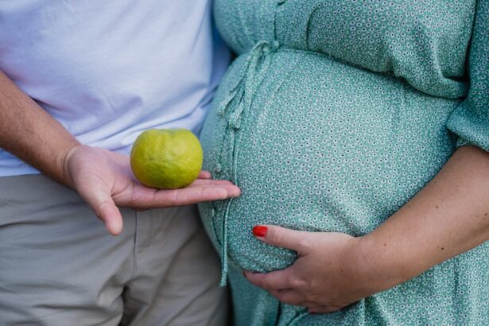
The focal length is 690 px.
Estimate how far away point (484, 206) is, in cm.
65.4
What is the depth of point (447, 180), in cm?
66.8
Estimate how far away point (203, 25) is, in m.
0.842
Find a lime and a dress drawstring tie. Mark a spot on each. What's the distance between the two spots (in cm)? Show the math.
Lime: pixel (166, 158), depth ~ 70.7 cm
Dress drawstring tie: pixel (234, 124), depth ~ 74.2 cm
Gap in the image plane ~ 7.8 cm
Depth gap = 74.2 - 70.7 = 3.5 cm
Total distance = sqrt(gap in the image plane**2 + depth gap**2) = sqrt(7.8**2 + 3.5**2) = 8.5 cm
